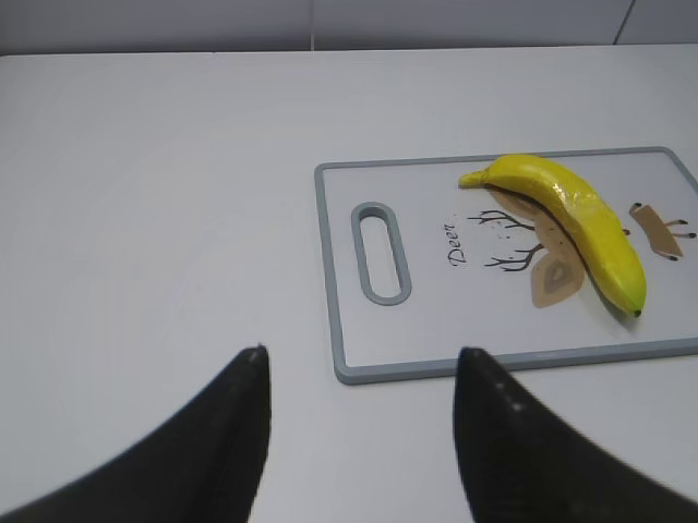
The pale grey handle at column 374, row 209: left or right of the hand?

Right

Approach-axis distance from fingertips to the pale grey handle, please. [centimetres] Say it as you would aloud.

Thirty-six centimetres

